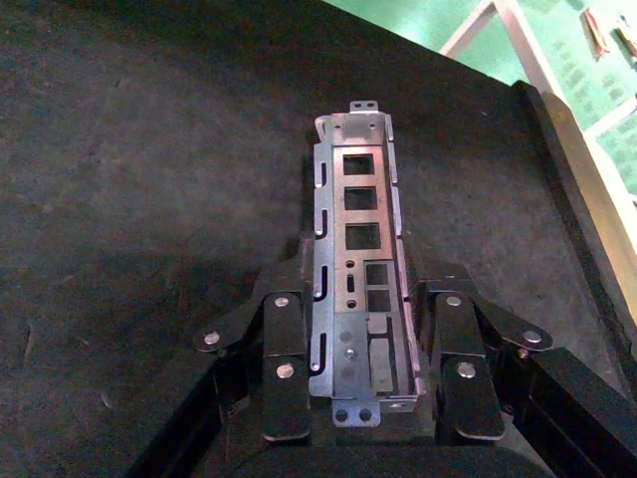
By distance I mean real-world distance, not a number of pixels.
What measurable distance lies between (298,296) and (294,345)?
0.022 m

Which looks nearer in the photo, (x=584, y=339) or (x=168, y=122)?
(x=168, y=122)

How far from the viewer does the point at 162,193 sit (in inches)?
6.36

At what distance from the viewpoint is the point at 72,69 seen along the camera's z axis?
0.165 meters

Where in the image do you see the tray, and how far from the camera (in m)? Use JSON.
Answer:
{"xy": [109, 199], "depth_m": 0.152}

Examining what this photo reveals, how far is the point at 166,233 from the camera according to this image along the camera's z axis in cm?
15.7

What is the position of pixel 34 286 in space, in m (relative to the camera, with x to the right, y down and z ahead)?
(-0.084, 0.014, 0.131)

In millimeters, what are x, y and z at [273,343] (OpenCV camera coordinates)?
(-11, 25, 105)

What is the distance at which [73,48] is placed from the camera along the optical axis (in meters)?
0.169

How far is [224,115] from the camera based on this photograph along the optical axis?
7.50 inches

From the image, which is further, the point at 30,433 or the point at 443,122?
the point at 443,122

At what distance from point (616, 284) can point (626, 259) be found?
0.026m

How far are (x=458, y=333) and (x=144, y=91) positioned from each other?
15.0cm

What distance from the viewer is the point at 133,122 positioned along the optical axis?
0.549 ft

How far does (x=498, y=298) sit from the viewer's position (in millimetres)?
234

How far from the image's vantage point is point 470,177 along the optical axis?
0.870ft

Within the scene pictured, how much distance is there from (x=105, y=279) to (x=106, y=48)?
0.318ft

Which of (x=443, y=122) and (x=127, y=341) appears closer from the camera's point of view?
(x=127, y=341)
